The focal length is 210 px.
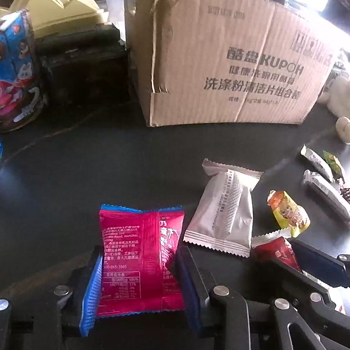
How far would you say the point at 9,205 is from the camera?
0.457 ft

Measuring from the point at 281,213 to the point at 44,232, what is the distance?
0.190 m

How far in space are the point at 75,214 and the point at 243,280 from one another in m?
0.137

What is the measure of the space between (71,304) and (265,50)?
0.234m

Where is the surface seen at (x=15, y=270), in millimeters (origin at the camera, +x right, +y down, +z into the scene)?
(-117, 69, 109)

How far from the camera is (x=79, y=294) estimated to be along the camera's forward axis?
0.065 m

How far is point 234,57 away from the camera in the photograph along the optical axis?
6.44 inches

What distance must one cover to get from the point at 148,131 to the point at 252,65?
0.128 metres

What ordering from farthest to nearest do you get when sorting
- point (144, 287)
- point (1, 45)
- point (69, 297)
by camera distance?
point (1, 45)
point (144, 287)
point (69, 297)

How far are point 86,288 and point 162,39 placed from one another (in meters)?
0.167

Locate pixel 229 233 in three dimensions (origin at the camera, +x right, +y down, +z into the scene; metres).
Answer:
(0.041, 0.042, 0.146)

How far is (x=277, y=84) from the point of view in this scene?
19.9 cm

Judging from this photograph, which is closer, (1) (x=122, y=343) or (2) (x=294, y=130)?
(1) (x=122, y=343)

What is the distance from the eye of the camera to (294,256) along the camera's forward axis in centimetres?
12.5

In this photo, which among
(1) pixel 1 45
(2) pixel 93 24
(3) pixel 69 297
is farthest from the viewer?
(2) pixel 93 24

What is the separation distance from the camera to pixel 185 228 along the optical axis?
0.500 feet

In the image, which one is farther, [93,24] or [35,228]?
[93,24]

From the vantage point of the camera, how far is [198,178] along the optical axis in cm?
18.3

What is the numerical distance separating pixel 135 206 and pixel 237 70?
6.15 inches

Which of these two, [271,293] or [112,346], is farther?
[271,293]

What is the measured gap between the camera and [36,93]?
0.195 metres

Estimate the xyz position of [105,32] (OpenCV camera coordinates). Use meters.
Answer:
(-0.073, -0.175, 0.199)

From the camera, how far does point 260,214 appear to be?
0.169 metres
